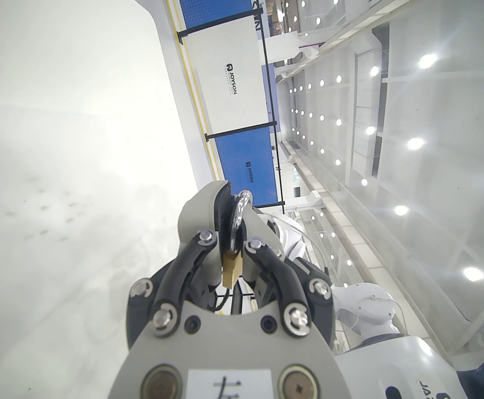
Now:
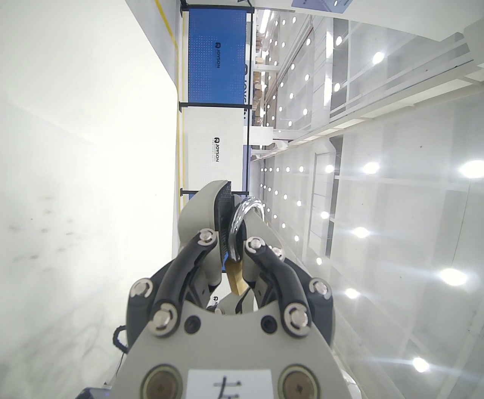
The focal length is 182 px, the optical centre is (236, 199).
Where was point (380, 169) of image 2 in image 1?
[438, 60]
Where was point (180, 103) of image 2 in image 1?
[178, 33]
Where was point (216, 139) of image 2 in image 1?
[228, 66]
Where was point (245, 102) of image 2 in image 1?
[255, 7]
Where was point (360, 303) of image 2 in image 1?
[410, 219]
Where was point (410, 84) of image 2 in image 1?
out of view
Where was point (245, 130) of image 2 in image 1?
[261, 45]
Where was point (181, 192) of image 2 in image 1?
[206, 137]
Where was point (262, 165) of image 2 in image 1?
[290, 85]
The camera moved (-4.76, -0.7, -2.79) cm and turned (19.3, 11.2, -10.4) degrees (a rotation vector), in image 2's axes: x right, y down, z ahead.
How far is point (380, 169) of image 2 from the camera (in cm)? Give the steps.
Match in image 1: (438, 60)
Lens distortion: too large to triangulate
Depth ≈ 469.7 cm
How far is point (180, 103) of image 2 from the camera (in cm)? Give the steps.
Match in image 1: (178, 33)
Lens distortion: too large to triangulate
Depth ≈ 268.8 cm
